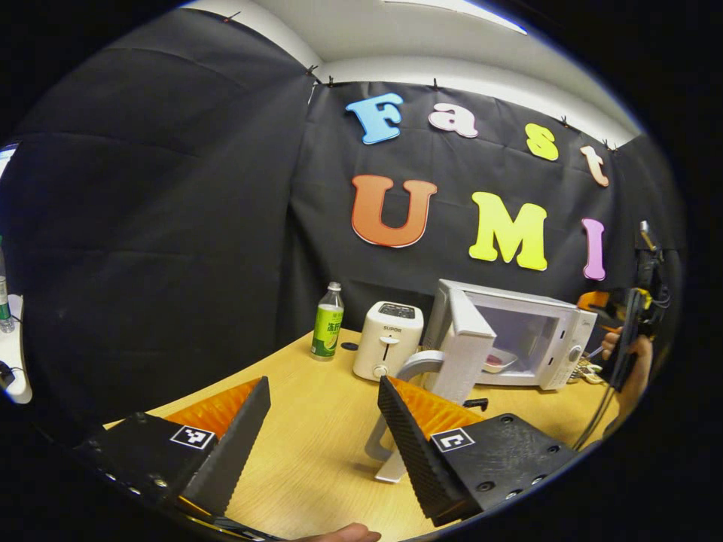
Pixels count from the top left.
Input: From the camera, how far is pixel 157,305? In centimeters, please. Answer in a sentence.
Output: Pixel 157,305 sits about 48.7 cm away.
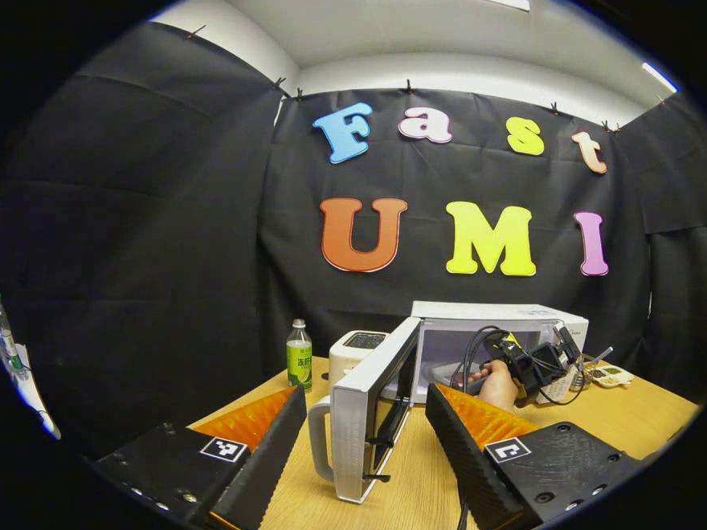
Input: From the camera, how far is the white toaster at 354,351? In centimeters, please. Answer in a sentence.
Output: The white toaster at 354,351 sits about 48.4 cm away.
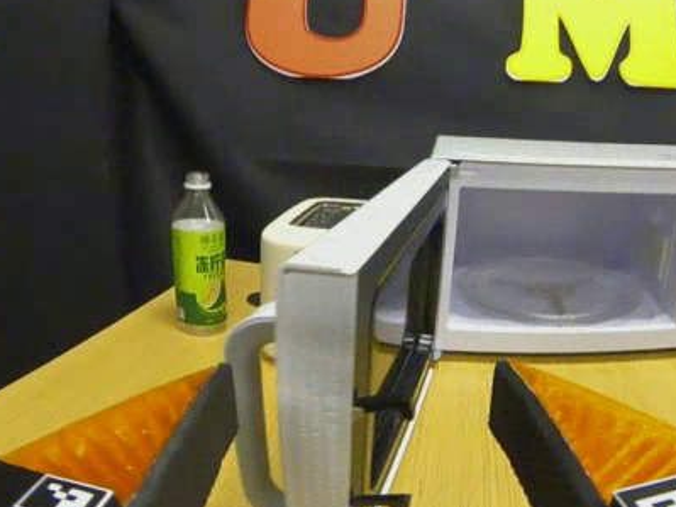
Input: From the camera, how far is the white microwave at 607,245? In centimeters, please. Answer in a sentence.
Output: The white microwave at 607,245 sits about 67.8 cm away.
